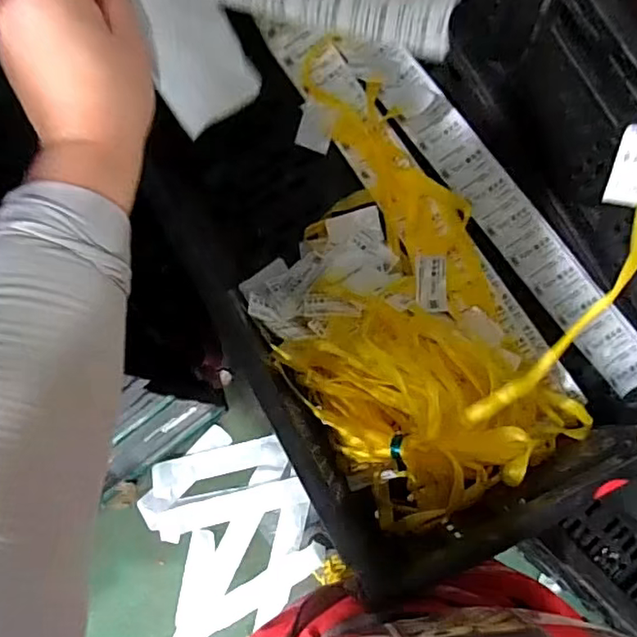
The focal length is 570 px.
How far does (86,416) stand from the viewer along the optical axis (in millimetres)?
260

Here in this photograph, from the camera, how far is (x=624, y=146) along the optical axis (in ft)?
1.236

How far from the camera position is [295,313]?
1.999 ft

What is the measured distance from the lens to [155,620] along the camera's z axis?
3.771 ft

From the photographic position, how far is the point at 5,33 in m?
0.290

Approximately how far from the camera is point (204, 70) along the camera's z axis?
365 mm

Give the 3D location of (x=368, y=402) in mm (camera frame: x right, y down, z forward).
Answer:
(53, 92, 598)

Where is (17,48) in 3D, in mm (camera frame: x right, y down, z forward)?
(-147, -129, 291)

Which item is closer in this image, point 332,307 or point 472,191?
point 332,307

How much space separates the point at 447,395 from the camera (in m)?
0.514

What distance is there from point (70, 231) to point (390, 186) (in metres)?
0.451

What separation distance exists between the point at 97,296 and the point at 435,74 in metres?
0.546

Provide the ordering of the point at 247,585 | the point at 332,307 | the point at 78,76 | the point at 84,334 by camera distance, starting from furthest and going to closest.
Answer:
the point at 247,585, the point at 332,307, the point at 78,76, the point at 84,334

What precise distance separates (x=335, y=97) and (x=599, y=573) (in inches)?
24.93

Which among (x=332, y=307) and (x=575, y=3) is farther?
(x=332, y=307)

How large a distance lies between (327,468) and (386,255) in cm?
24.3

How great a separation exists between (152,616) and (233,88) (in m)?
1.150

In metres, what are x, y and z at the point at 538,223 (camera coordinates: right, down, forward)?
(0.239, -0.098, 0.651)

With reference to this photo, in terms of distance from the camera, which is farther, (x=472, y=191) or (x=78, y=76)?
(x=472, y=191)

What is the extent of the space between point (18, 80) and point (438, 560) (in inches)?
15.87

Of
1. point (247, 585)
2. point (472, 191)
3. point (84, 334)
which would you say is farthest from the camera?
point (247, 585)

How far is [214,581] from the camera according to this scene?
3.851 feet

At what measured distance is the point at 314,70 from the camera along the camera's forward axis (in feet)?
2.290
